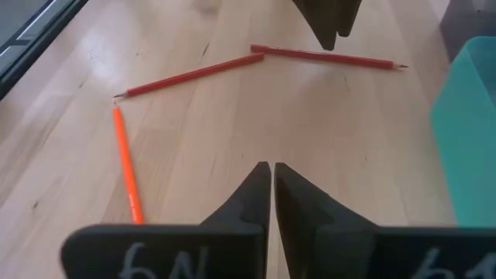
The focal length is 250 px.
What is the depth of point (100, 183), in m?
0.221
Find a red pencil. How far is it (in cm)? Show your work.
Position in the image: (256, 57)
Opposite edges: (114, 97), (263, 55)
Apparent span = sqrt((263 - 114)^2 + (97 - 55)^2) = 155 px
Physical span ≈ 17.7 cm
Depth = focal length * physical span / apparent span = 250 * 17.7 / 155 = 28.5 cm
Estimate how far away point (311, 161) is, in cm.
21.7
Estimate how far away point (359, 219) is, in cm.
6.3
